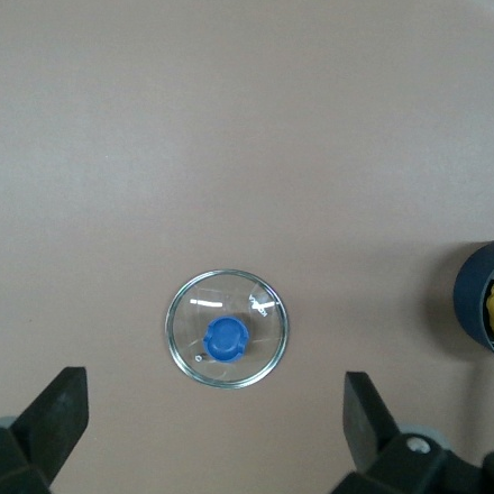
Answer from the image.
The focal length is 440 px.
### Hey, is the blue knob seen at (226, 338) within 310 mm of your fingertips right now?
no

